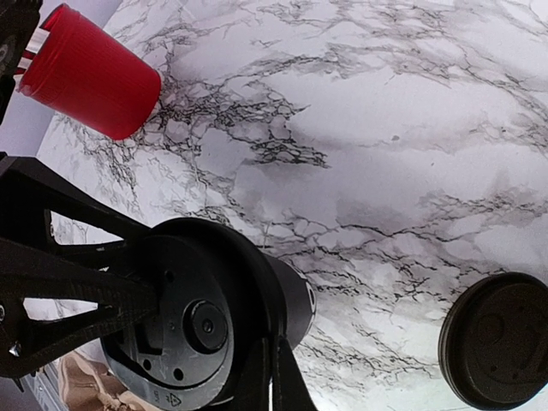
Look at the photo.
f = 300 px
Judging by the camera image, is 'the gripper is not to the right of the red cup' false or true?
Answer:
false
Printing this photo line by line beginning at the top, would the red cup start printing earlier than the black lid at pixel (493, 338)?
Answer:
yes
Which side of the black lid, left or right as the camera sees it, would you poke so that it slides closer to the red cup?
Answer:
right
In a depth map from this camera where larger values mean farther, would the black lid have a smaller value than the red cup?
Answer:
yes
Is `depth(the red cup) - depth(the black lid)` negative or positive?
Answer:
positive
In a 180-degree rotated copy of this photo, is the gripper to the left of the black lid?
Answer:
no
